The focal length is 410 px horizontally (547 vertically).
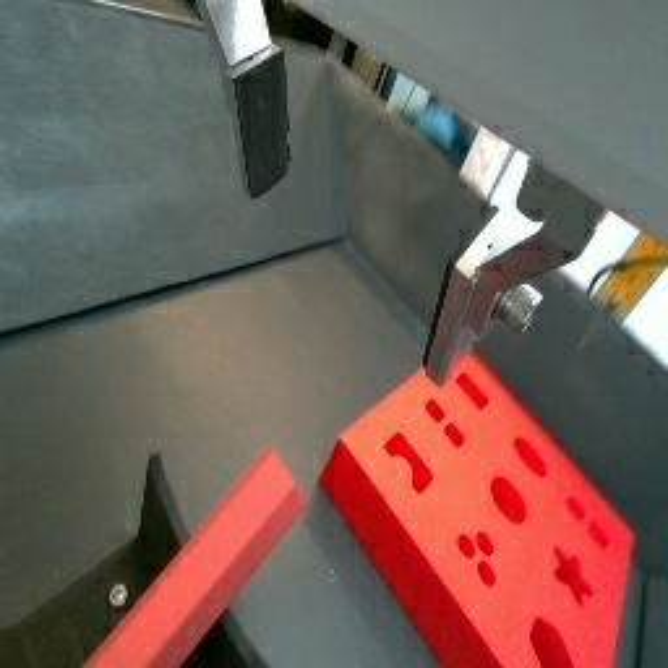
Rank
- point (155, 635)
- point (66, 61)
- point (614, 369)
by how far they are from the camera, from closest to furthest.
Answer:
point (155, 635)
point (66, 61)
point (614, 369)

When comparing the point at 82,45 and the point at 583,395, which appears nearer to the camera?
the point at 82,45

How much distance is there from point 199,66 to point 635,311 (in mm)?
557

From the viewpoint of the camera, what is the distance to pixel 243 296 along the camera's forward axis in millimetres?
462

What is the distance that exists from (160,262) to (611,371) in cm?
50.4

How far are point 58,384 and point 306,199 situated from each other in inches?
13.92

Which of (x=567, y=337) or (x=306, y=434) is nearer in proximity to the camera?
(x=306, y=434)

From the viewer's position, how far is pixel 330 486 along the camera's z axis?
35.3 cm

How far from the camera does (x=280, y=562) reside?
0.306 meters

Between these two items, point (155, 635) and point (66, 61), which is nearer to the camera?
point (155, 635)

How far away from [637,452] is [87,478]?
54.4cm

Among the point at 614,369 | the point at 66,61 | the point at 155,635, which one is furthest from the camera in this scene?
the point at 614,369

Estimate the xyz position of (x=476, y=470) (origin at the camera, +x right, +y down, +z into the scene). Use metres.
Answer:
(0.137, 0.094, 0.371)

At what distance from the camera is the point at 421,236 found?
0.568 m

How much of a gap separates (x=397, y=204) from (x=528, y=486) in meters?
0.329

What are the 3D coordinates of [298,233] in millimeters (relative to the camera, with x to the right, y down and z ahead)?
(-38, -102, 554)

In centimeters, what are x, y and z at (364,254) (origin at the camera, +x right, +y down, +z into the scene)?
(5.7, -9.0, 61.7)

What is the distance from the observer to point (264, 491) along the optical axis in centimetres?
20.6

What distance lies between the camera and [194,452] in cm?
33.0

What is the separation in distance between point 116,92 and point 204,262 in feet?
0.478

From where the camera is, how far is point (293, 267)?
1.747 feet

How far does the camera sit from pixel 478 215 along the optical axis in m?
0.527

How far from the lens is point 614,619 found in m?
0.335
